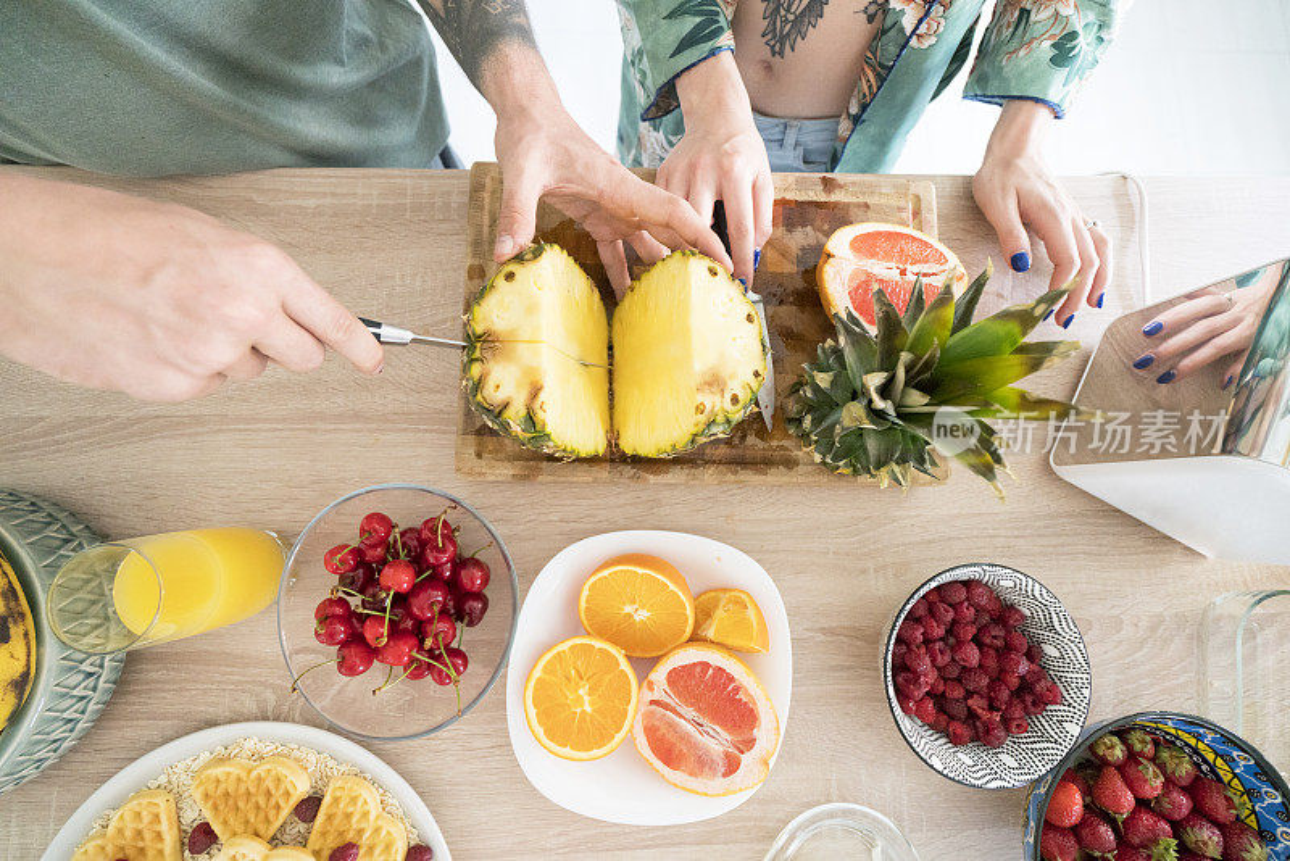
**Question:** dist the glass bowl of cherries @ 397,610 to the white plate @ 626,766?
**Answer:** 17.7 cm

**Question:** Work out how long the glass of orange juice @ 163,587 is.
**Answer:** 14.5 cm

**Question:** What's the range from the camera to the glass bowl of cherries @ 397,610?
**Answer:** 51.1 cm

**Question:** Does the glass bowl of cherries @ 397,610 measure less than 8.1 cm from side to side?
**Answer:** nope

